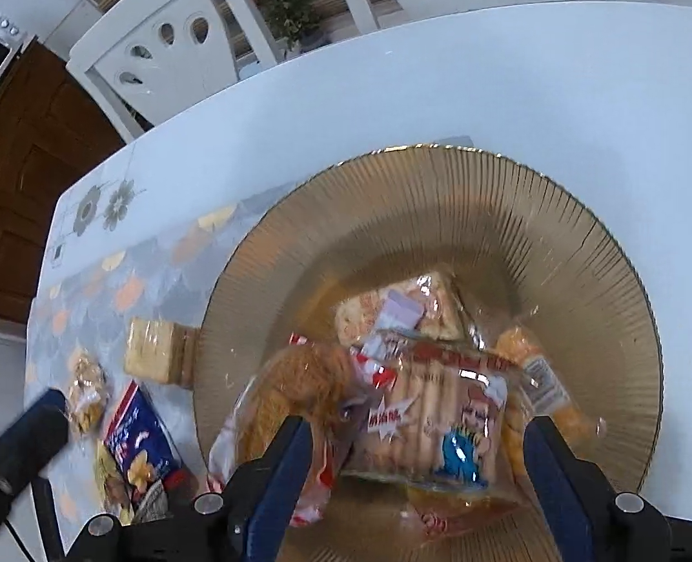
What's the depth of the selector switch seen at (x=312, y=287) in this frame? Not in frame
